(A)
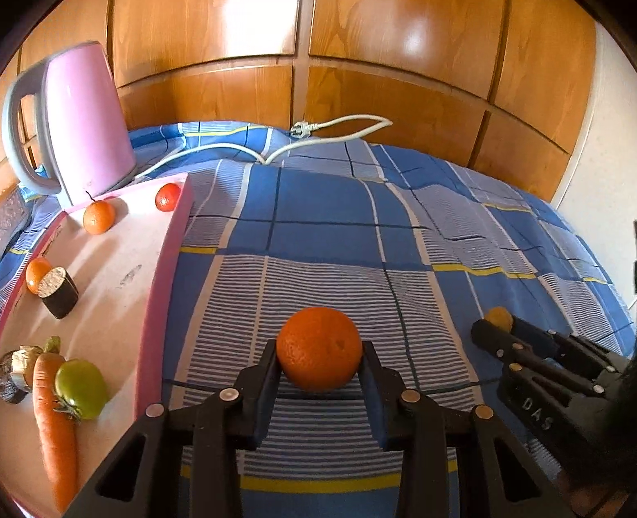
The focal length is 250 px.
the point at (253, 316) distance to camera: 15 centimetres
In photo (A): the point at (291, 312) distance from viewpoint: 16 centimetres
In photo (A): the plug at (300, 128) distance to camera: 40 centimetres
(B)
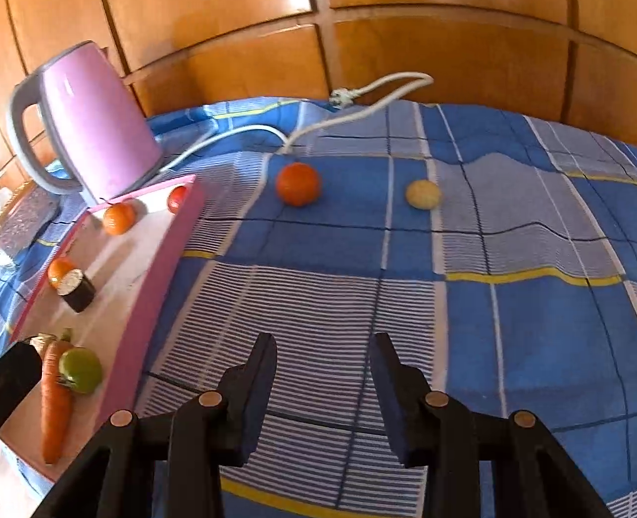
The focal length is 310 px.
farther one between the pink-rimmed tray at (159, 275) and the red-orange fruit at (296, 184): the red-orange fruit
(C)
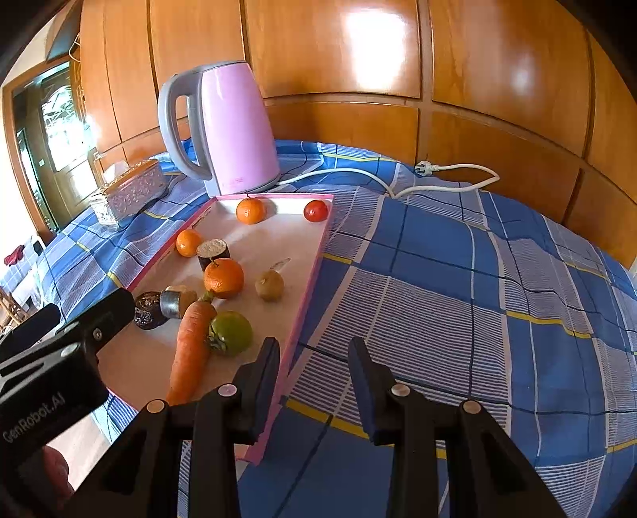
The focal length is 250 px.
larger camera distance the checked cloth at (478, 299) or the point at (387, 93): the point at (387, 93)
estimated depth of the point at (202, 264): 24 centimetres
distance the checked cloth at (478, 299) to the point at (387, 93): 41 centimetres
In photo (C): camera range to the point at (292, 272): 25 centimetres
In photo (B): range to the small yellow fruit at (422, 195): 24 centimetres
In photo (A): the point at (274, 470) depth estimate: 8 centimetres
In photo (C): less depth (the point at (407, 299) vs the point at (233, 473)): the point at (233, 473)
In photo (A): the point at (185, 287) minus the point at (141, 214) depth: -6 centimetres
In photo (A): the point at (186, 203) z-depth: 21 centimetres
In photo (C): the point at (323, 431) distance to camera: 14 centimetres
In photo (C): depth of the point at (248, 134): 33 centimetres
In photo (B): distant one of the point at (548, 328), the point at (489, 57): the point at (489, 57)
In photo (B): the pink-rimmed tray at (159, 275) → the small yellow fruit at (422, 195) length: 22 centimetres
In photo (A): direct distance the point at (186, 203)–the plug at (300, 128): 28 centimetres
